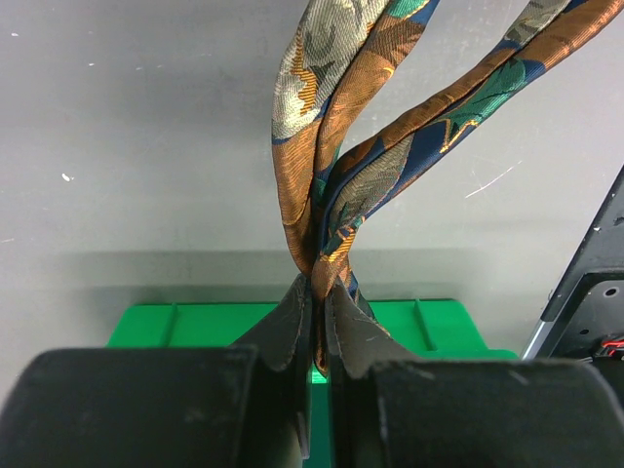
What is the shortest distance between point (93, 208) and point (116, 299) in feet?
0.23

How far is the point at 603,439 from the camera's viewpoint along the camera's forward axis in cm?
2.9

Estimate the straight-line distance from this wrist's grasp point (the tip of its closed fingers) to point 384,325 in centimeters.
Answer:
9.1

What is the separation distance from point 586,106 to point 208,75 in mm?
170

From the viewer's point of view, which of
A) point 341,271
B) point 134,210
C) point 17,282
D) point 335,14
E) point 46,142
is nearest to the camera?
point 335,14

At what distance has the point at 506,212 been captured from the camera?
208 mm

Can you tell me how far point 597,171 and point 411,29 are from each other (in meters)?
0.17

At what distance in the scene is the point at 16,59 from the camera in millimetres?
152

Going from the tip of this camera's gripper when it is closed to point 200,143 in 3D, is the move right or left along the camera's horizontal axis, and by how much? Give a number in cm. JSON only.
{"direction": "left", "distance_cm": 5.5}

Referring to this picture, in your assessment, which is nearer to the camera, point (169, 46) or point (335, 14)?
point (335, 14)

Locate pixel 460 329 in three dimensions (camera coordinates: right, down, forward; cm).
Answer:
(8.4, 5.5, 22.1)

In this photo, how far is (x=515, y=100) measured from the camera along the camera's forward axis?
0.17 meters

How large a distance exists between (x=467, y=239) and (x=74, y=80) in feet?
0.69

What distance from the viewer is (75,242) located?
20.9 cm

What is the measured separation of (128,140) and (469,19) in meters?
0.16

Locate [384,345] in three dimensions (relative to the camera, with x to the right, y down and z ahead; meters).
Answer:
(0.015, 0.024, 0.082)

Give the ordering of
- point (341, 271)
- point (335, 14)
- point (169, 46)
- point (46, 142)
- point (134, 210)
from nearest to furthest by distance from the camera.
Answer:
point (335, 14) → point (341, 271) → point (169, 46) → point (46, 142) → point (134, 210)

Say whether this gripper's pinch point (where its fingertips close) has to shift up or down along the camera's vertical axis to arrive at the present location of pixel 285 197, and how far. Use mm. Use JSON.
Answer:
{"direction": "up", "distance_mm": 29}

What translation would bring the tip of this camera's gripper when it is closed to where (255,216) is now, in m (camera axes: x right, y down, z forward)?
(-0.034, -0.029, 0.055)

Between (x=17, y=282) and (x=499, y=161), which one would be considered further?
(x=17, y=282)

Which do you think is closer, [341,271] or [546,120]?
[341,271]

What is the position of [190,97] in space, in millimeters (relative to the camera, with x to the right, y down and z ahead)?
(-55, -59, 164)

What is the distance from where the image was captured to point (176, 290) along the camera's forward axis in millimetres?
235

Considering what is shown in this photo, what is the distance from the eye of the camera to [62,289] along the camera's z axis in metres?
0.23

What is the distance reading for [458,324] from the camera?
0.734 feet

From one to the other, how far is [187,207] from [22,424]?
17.6 cm

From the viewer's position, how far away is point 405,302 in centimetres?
24.2
